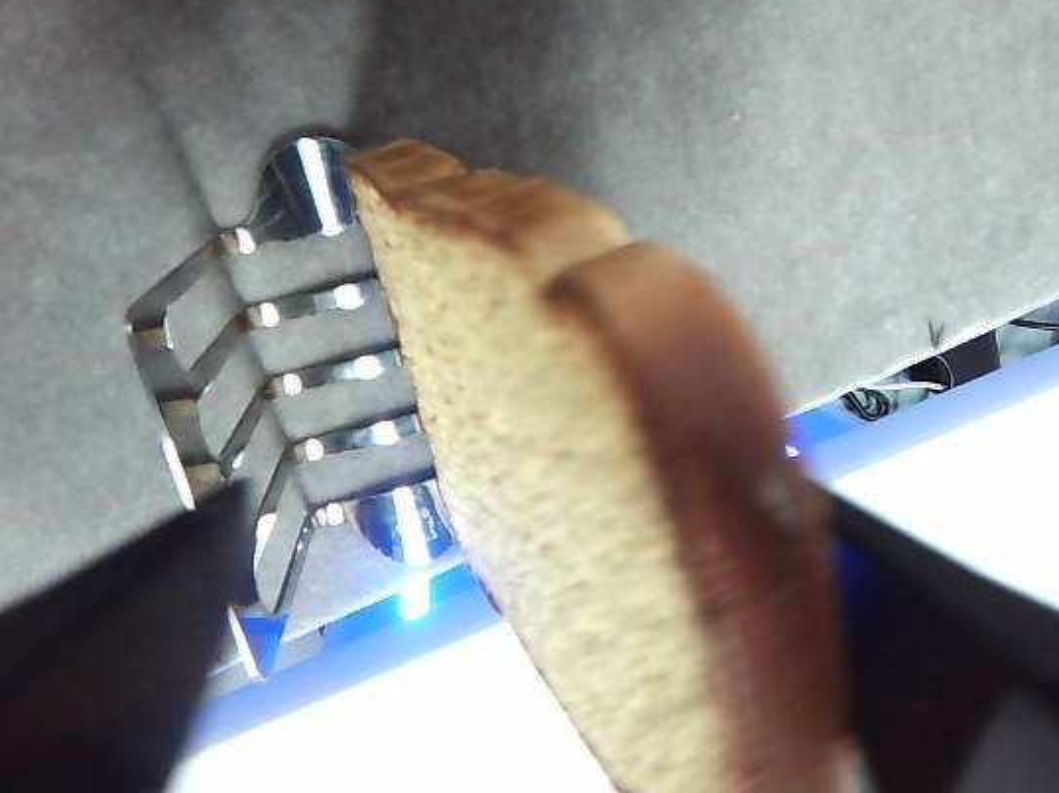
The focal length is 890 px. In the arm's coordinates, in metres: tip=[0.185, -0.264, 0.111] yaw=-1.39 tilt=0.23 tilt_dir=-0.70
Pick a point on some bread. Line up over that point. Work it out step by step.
Bread: at (640, 526)
Going straight down, the gripper lands at: (492, 450)
Gap right in the picture ≈ 0.010 m
Gap up in the picture ≈ 0.007 m (as if seen from straight overhead; perspective puts the point's pixel below the landing spot)
Picture right, in the arm's axes = (cos(yaw), sin(yaw)) = (cos(-1.39), sin(-1.39)) = (0.180, -0.984)
Picture up, in the arm's axes = (-sin(yaw), cos(yaw)) = (0.984, 0.180)
Move = gap right × picture right + gap up × picture up = 0.010 × (0.180, -0.984) + 0.007 × (0.984, 0.180) = (0.009, -0.009) m
Target = tip + move = (0.185, -0.264) + (0.009, -0.009) = (0.194, -0.273) m
Length of the move = √(0.009² + (-0.009)²) = 0.013 m
Lined up already (within 0.02 m)? 0.013 < 0.02, so yes
